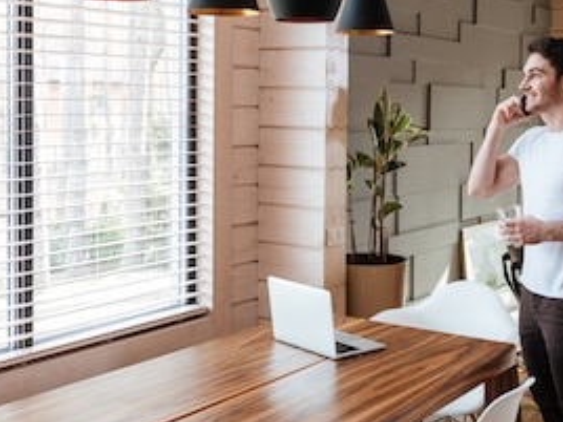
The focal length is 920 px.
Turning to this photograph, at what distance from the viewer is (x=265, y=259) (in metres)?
4.28

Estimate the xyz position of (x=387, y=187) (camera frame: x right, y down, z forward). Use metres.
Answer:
(0.60, -0.13, 5.20)

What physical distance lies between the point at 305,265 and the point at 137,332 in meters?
0.84

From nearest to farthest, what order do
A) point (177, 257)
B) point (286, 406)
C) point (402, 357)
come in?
point (286, 406) < point (402, 357) < point (177, 257)

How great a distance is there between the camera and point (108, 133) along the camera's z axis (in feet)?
11.6

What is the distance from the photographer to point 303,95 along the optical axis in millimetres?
4063

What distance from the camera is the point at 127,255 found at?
146 inches

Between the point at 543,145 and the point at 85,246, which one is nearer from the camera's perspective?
the point at 543,145

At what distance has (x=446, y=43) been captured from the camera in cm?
577

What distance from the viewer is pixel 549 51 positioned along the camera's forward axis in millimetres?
2915

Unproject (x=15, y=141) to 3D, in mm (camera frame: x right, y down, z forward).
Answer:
(-924, -243, 3186)

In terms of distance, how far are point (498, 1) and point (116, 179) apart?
380 cm

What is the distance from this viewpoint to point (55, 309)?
3398 millimetres

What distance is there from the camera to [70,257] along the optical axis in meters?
3.45

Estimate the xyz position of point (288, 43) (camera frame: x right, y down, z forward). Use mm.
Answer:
(33, -757, 4074)

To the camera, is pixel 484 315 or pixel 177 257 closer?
pixel 484 315

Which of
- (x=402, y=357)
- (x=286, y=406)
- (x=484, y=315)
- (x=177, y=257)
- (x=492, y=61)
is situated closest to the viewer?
(x=286, y=406)

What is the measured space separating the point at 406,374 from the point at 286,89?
71.9 inches

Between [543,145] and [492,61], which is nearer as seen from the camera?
[543,145]

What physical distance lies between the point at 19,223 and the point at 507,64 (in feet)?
14.5

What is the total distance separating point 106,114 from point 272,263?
114 cm

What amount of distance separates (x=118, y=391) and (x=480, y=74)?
14.5ft

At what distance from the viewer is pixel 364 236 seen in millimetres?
5085
